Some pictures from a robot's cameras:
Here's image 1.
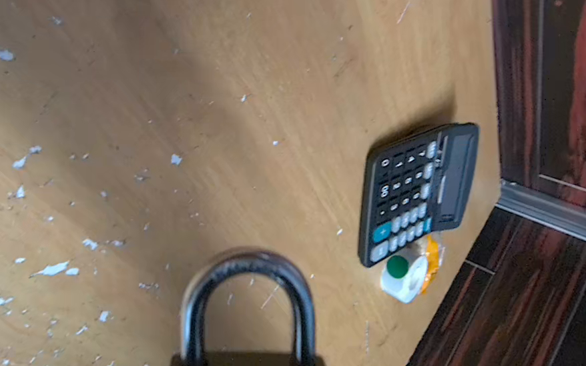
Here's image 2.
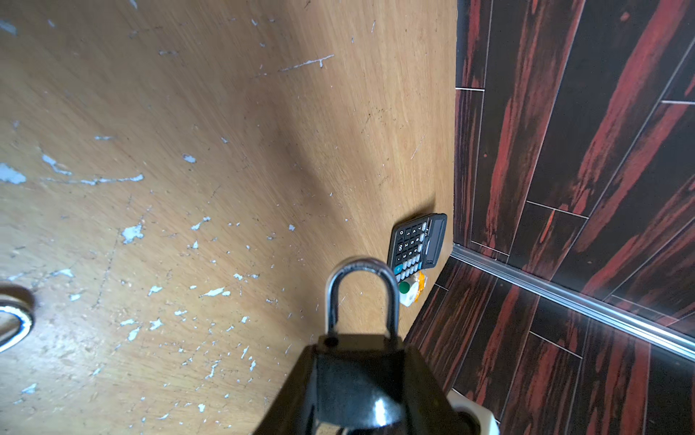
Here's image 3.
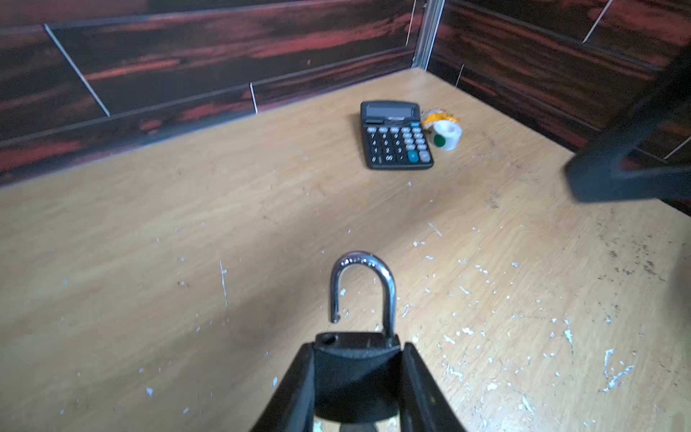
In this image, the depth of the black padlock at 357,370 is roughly 0.082 m.
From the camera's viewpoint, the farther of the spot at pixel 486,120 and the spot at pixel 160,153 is the spot at pixel 486,120.
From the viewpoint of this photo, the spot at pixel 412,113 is 0.472 m away.
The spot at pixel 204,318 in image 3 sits 0.253 m from the camera.
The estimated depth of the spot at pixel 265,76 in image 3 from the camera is 0.484 m.
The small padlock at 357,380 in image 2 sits 0.075 m from the camera.
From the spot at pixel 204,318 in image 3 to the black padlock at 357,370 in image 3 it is 0.239 m.
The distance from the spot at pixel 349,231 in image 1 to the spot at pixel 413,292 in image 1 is 0.145 m.
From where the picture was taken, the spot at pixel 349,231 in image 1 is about 0.435 m away.
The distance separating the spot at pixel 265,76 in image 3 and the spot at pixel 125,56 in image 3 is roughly 0.208 m.
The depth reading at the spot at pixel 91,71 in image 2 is 0.117 m.
